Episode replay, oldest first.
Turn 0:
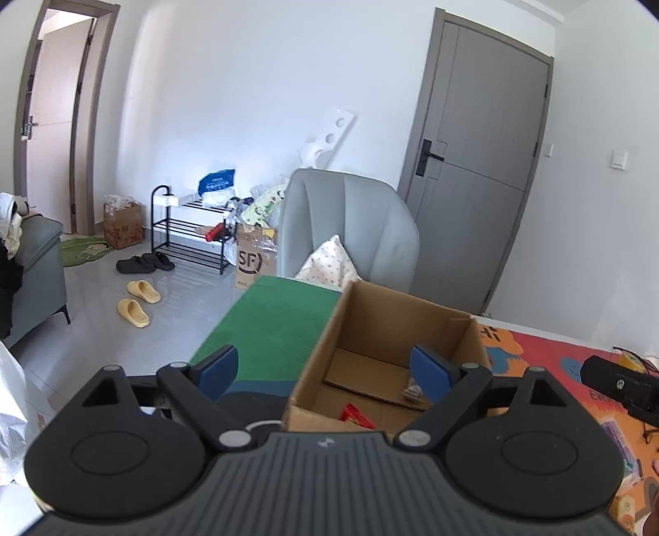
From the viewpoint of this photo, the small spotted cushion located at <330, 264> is 0.87 m away.
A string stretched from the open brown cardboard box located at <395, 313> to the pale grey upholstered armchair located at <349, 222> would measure 0.63 m.
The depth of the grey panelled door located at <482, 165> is 1.68 m.
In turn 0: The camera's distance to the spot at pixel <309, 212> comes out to 0.85 m.
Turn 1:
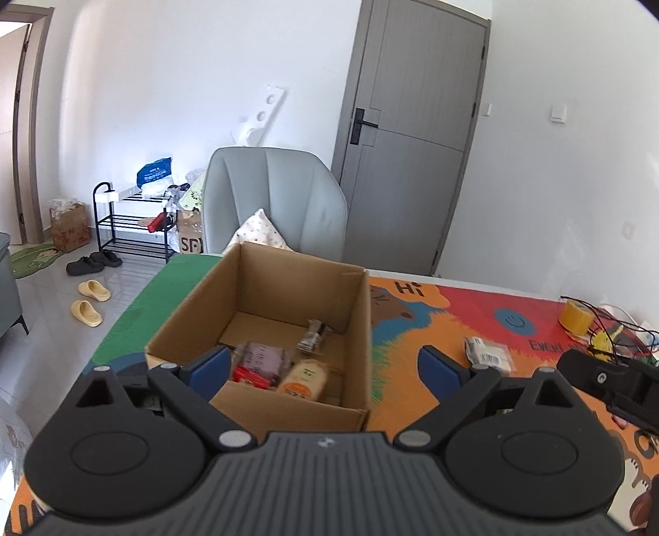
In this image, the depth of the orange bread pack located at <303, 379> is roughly 0.27 m.
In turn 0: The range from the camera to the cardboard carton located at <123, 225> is 1.99 m.
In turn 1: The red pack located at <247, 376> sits 0.27 m from the camera.
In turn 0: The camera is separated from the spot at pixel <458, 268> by 1.97 m.
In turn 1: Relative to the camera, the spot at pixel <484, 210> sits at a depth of 1.58 m.
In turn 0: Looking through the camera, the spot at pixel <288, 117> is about 1.75 m away.
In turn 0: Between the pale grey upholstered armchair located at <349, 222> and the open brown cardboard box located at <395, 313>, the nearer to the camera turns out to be the open brown cardboard box.
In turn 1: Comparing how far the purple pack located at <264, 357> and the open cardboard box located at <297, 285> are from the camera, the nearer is the purple pack.
